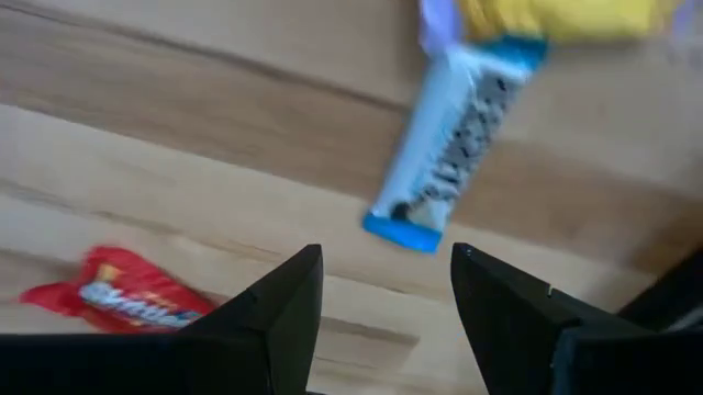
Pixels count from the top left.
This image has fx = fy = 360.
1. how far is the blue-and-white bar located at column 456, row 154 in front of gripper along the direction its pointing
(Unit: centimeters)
I'd say 2.9 centimeters.
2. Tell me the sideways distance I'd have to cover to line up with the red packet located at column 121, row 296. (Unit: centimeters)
It comes to 13.1 centimeters left.
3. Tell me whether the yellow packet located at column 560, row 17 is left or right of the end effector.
Going by the photo, right.
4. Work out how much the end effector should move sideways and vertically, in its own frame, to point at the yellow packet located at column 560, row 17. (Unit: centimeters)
Shift 4.5 centimeters right and 6.8 centimeters up.
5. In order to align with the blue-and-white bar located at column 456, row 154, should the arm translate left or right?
I'd say right.
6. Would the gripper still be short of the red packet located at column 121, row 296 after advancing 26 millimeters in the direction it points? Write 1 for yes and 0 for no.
1
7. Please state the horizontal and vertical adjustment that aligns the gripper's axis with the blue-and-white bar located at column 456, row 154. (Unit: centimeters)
You'd move 2.4 centimeters right and 2.6 centimeters up.
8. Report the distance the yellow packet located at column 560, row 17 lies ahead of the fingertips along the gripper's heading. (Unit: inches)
Something like 0.5 inches.
